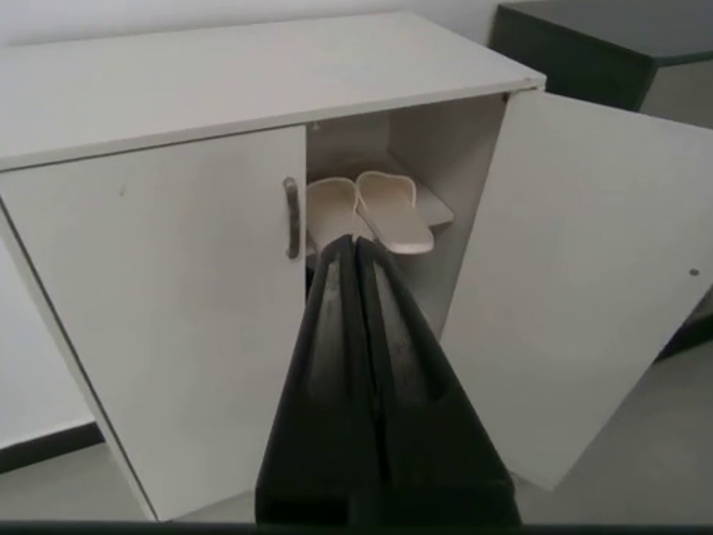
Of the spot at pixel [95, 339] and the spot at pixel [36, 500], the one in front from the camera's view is the spot at pixel [95, 339].
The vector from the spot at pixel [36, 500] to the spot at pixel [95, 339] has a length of 70 centimetres.
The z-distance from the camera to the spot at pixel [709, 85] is 67 centimetres.
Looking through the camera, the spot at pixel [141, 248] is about 44 centimetres away.
